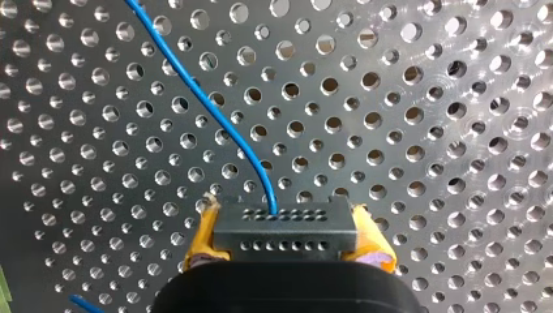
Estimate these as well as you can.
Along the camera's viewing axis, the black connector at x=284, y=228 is 112 millimeters out.
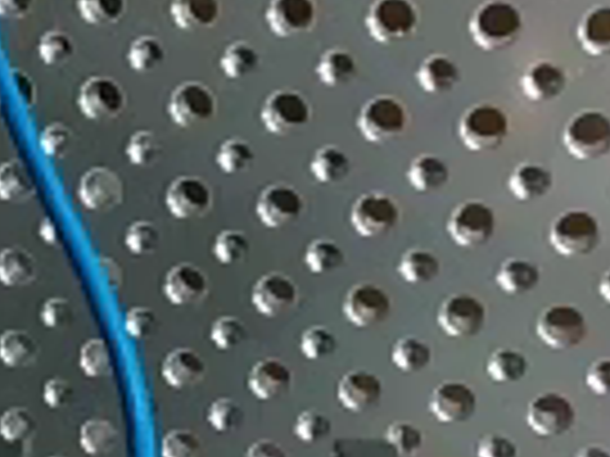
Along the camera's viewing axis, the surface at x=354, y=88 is 282 millimeters out.
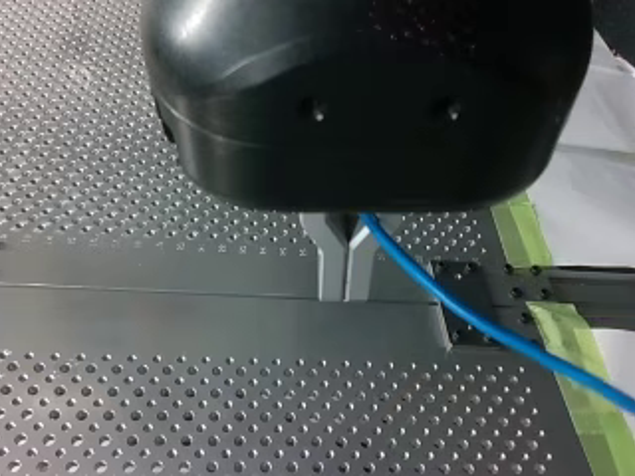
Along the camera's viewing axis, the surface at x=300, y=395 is 493 millimeters out.
